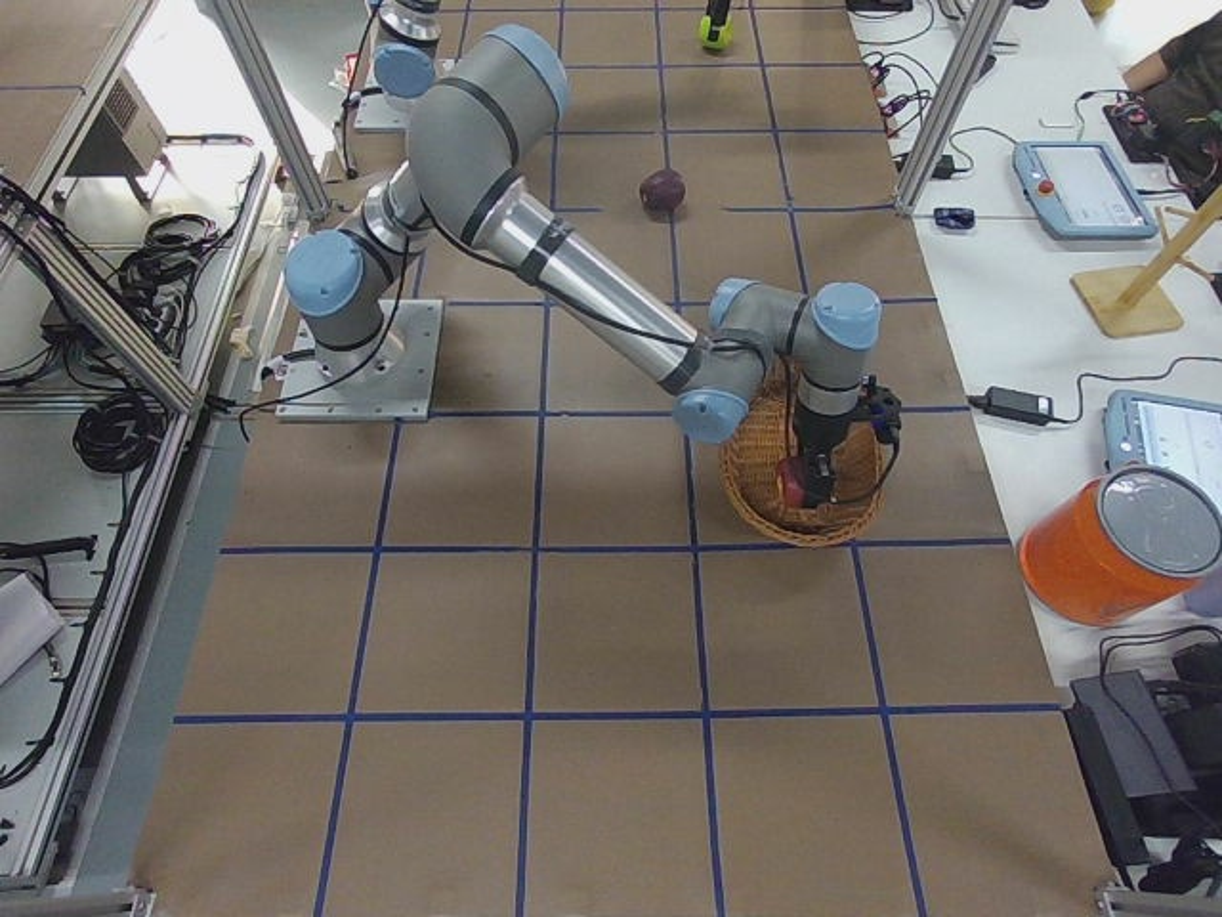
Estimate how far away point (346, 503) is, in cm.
110.3
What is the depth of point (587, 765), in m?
0.92
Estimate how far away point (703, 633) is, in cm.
100.0
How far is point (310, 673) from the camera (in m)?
0.98
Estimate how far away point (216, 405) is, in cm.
213.7
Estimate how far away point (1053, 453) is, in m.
1.23
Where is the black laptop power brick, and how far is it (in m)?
(1028, 407), 1.248 m
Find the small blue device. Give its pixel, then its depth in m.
(944, 216), 1.495 m
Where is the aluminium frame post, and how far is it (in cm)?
(978, 41), 110.1 cm
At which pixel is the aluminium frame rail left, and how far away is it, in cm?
(65, 274), 152.9 cm
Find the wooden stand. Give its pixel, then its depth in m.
(1123, 300), 1.374 m
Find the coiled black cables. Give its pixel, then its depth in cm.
(115, 432), 199.2 cm
